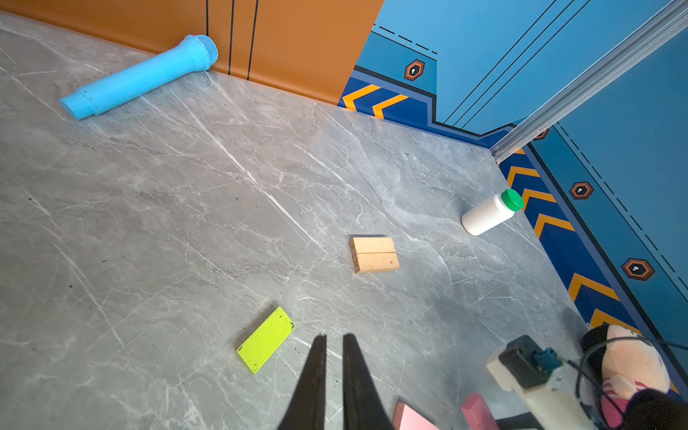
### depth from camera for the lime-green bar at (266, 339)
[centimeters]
26.4 centimeters.

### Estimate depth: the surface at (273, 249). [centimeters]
Its depth is about 33.1 centimeters.

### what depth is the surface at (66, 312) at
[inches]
Depth: 8.8 inches.

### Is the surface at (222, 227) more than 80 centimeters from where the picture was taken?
no

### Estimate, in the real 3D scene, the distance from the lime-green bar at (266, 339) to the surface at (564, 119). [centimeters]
It comes to 90.1 centimeters.

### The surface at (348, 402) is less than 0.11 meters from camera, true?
yes

